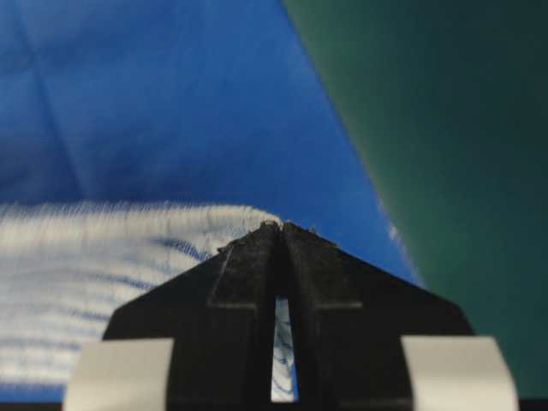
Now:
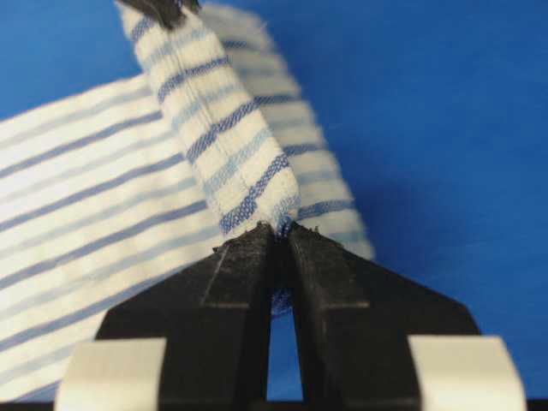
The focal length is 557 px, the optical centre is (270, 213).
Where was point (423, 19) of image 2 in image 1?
[238, 154]
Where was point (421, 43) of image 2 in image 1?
[235, 175]
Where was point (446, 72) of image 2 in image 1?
[253, 201]
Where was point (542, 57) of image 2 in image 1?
[327, 190]
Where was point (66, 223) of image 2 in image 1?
out of view
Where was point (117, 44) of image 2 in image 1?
out of view
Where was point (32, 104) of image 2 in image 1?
out of view
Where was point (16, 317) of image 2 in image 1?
out of view
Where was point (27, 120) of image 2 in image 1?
out of view
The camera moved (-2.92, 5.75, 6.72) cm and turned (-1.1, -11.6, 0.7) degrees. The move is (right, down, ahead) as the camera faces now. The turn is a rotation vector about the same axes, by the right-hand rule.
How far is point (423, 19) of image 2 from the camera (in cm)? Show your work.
In image 1: (238, 154)
Lens distortion: small
With the camera's turn undone = (238, 154) rotated by (1.1, 11.6, -0.7) degrees = (351, 142)
Disparity in y = 142 - 19 = 123 px
Pixels from centre = 142 - 213 = -71 px
Depth = (focal length * move down - pixels from centre * move ahead) / disparity = (557 * 5.75 - (-71) * 6.72) / 123 = (3202.75 - (-477.12)) / 123 = 3679.87 / 123 = 29.9 cm
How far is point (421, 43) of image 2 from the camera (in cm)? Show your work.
In image 1: (235, 175)
Lens distortion: small
With the camera's turn undone = (235, 175) rotated by (1.1, 11.6, -0.7) degrees = (348, 164)
Disparity in y = 164 - 43 = 121 px
Pixels from centre = 164 - 213 = -49 px
Depth = (focal length * move down - pixels from centre * move ahead) / disparity = (557 * 5.75 - (-49) * 6.72) / 121 = (3202.75 - (-329.28)) / 121 = 3532.03 / 121 = 29.2 cm
